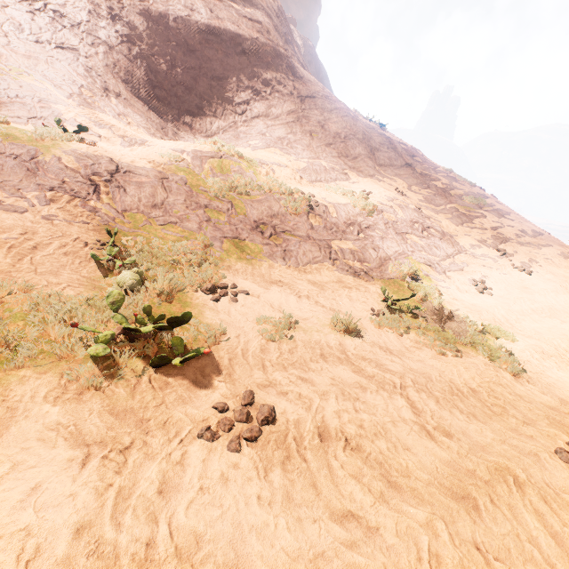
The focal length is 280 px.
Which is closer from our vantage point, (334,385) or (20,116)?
(334,385)

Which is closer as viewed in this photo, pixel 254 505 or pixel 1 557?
pixel 1 557

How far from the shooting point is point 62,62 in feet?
31.2

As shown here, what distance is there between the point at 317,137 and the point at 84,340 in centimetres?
1360

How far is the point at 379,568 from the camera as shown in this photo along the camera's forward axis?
72.2 inches

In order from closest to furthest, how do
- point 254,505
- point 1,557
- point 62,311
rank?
1. point 1,557
2. point 254,505
3. point 62,311

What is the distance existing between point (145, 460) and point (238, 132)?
13852mm

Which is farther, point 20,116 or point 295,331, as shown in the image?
point 20,116

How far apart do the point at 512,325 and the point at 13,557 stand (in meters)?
9.12

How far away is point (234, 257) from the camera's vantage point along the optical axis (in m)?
6.47

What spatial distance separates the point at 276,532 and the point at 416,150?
63.8 ft

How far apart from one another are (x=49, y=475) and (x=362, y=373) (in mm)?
3330

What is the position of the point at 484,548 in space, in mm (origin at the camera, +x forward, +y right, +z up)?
(2143, 1503, -1985)

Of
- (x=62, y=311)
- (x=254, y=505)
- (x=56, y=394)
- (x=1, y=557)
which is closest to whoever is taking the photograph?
(x=1, y=557)

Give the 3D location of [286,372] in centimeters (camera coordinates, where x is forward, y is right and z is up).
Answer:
(355, 3, -109)

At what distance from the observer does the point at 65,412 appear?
91.0 inches

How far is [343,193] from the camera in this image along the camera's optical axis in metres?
10.5

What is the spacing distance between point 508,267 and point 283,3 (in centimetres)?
8441

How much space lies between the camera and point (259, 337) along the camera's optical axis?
4.11m

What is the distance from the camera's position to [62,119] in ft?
26.0

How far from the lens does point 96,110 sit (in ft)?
30.5

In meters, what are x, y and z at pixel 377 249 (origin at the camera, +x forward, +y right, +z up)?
(8.55, 2.79, 1.06)

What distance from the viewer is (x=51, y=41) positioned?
380 inches
